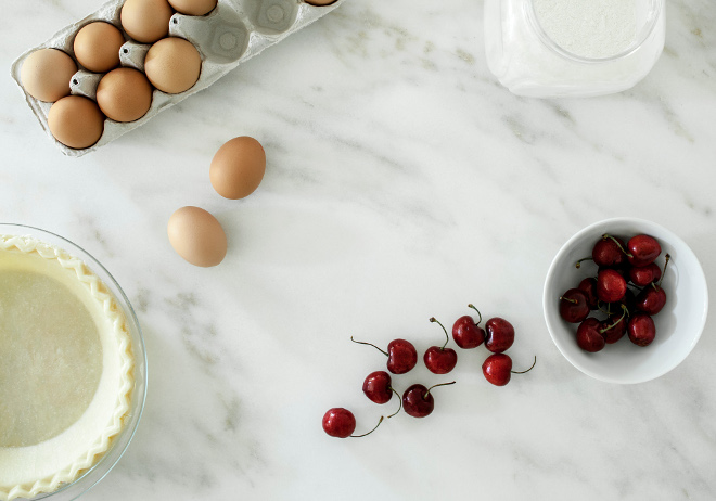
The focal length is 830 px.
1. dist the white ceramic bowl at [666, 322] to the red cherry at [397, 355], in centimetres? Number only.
23.9
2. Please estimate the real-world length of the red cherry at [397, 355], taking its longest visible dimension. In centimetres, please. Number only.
6.4
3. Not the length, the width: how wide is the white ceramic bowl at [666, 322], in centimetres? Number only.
14.2
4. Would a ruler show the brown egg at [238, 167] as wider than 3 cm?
yes
